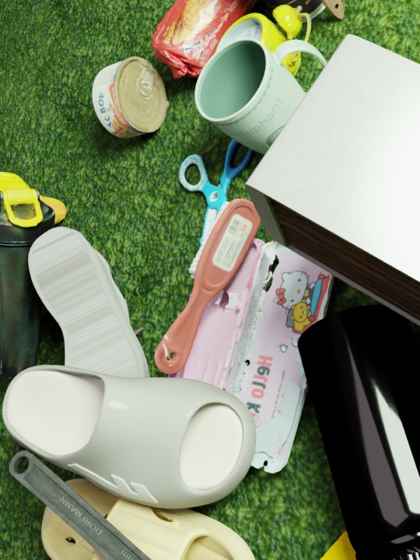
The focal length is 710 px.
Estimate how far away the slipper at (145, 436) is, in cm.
61.8
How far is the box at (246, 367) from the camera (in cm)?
64.1
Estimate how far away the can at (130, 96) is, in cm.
82.5
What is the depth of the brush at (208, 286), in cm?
64.7
